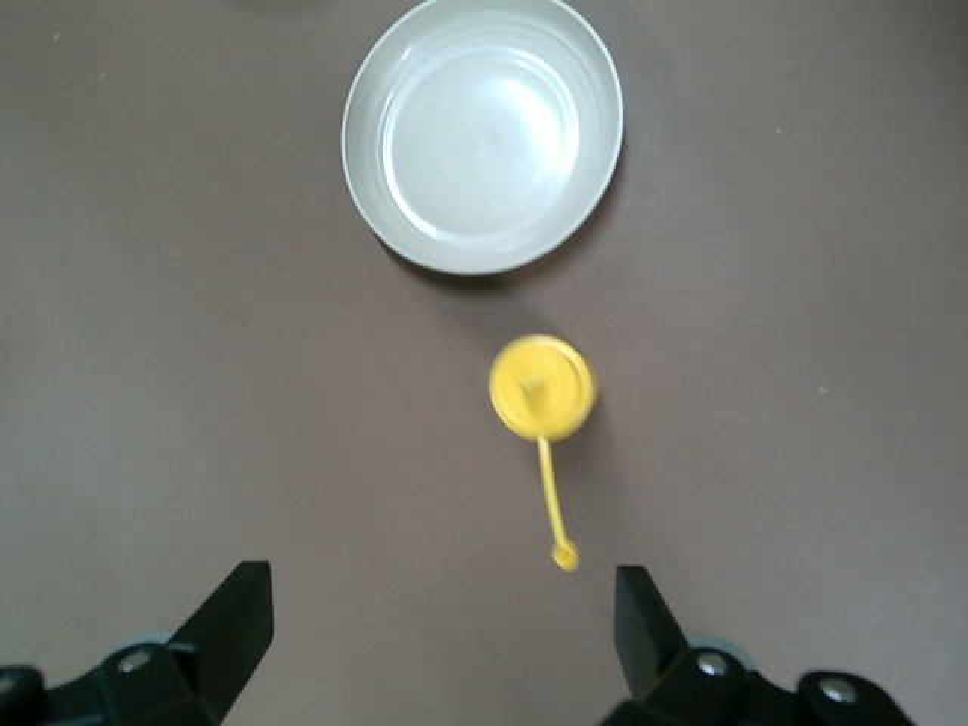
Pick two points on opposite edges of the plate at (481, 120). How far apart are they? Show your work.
Physical size ≈ 19.7 cm
Edge pixels: (342, 137), (620, 137)
Size in pixels = 620 - 342 = 278 px
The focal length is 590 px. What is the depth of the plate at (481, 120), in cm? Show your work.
Depth = focal length · physical size / size in pixels = 590 · 19.7 / 278 = 41.8 cm
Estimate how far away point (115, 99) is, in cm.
49.5
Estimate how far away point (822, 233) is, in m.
0.37
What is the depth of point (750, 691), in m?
0.10
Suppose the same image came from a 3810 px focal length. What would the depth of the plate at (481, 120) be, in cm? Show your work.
Depth = focal length · physical size / size in pixels = 3810 · 19.7 / 278 = 270.0 cm
